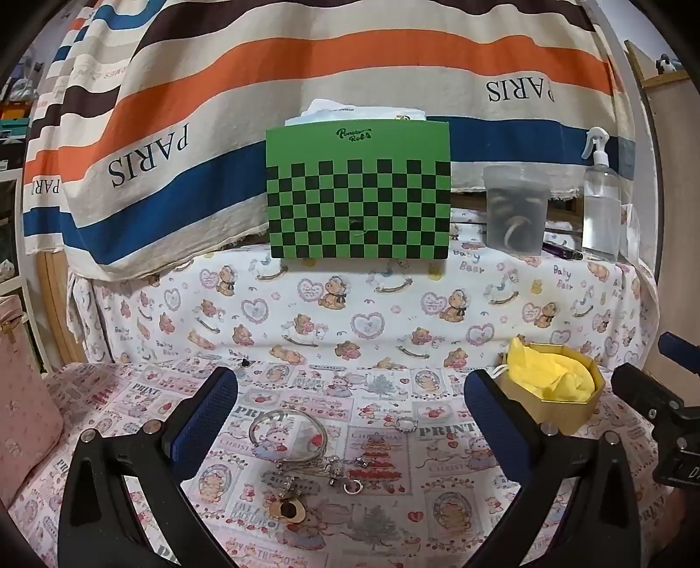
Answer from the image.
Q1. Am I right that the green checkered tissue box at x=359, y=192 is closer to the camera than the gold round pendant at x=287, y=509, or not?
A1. no

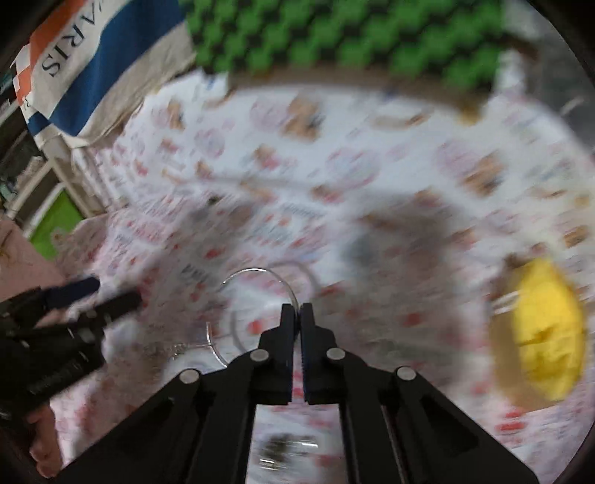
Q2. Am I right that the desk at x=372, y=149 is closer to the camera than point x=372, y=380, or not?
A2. no

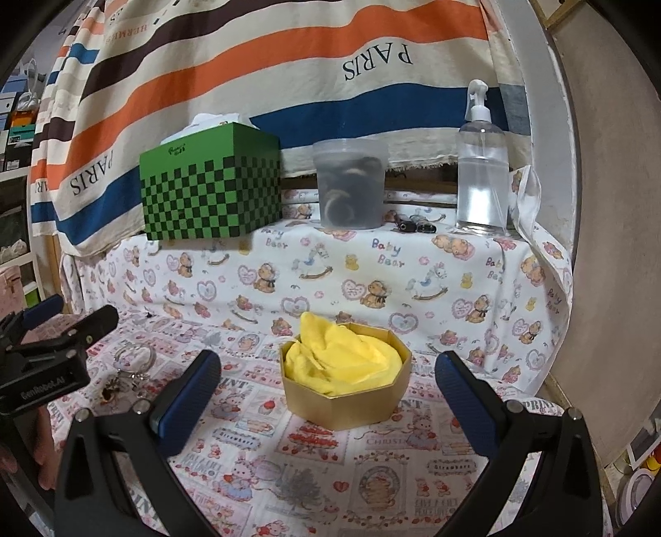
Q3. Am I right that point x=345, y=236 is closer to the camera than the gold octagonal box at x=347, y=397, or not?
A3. no

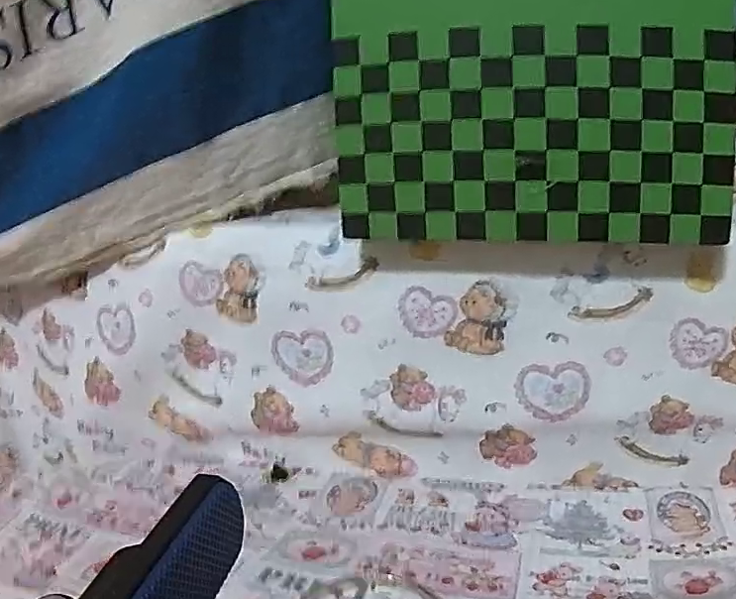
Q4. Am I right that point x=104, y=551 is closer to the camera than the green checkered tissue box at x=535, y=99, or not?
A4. no

